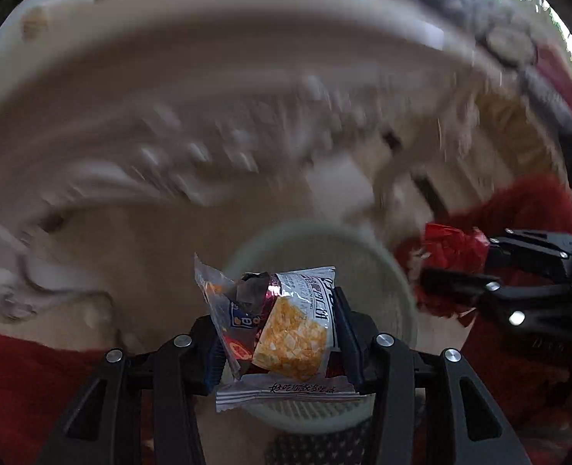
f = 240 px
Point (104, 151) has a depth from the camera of 12 cm.
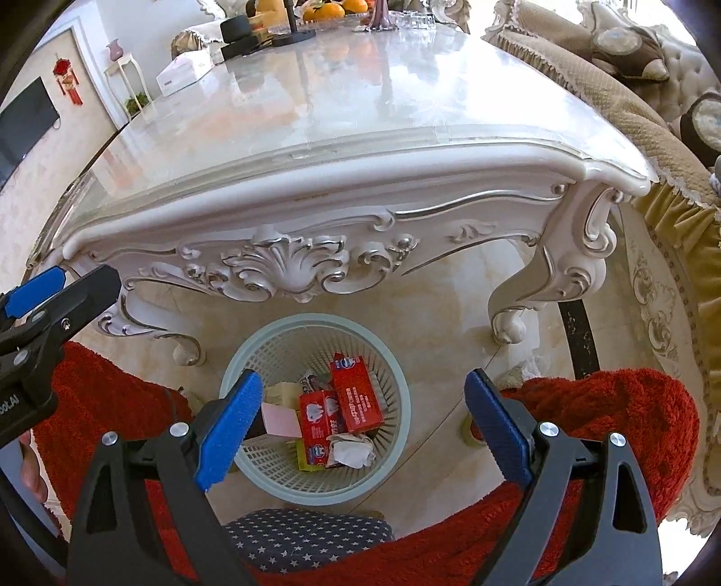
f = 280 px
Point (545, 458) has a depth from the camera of 5 cm.
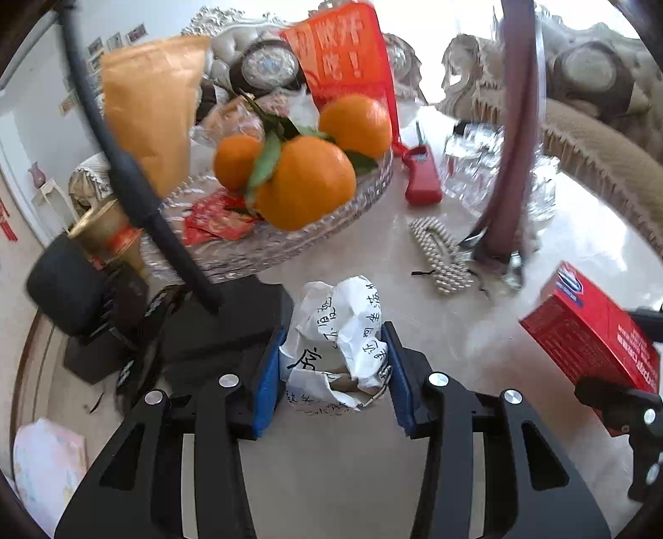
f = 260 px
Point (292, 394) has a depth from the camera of 9 cm.
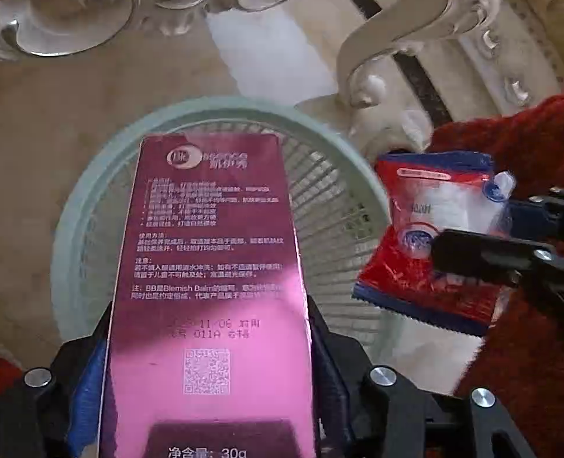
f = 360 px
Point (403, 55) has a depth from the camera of 69 cm.
